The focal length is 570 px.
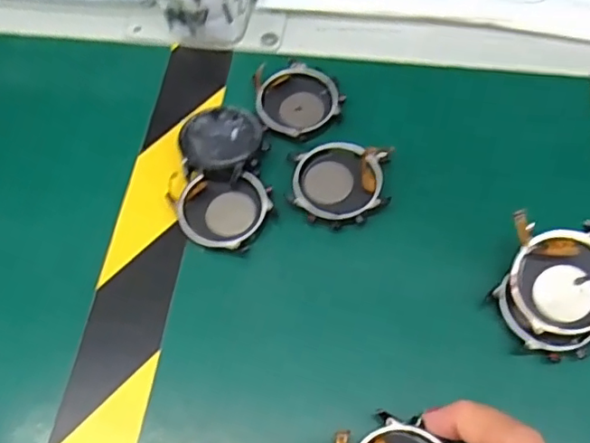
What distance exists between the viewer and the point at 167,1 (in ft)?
1.05

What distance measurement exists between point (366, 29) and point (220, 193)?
5.68 inches

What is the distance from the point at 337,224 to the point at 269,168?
0.156ft

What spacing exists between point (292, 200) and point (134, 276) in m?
0.09

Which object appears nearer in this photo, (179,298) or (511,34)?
(179,298)

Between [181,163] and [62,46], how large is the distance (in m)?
0.45

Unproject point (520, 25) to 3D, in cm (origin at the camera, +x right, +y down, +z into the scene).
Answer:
(13.6, -11.7, 34.0)

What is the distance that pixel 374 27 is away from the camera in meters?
0.35

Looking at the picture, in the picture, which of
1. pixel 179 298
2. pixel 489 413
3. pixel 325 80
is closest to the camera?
pixel 489 413

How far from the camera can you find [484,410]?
0.21m

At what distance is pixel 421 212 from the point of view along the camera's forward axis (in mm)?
299

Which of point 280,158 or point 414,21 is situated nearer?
point 280,158

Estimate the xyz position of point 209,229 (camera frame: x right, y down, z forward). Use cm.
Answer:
(-4.4, 0.4, 28.9)

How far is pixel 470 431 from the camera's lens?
0.703 ft

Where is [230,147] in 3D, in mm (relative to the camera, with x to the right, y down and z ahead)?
(-34, -39, 298)

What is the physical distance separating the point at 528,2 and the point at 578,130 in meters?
0.09

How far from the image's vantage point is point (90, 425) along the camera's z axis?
0.25 metres

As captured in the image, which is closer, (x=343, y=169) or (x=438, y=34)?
(x=343, y=169)

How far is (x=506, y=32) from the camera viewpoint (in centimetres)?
34.0

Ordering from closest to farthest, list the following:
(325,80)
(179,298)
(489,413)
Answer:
(489,413) → (179,298) → (325,80)

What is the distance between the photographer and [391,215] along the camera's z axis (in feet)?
0.98

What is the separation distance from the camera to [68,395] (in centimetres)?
26.3
